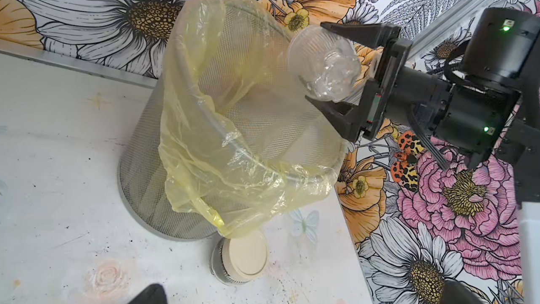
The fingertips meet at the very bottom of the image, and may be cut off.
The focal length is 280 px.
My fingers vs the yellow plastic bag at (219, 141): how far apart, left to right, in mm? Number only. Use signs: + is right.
-79

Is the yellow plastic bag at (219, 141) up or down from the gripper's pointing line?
down

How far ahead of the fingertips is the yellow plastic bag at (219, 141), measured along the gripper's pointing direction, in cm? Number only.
16.3

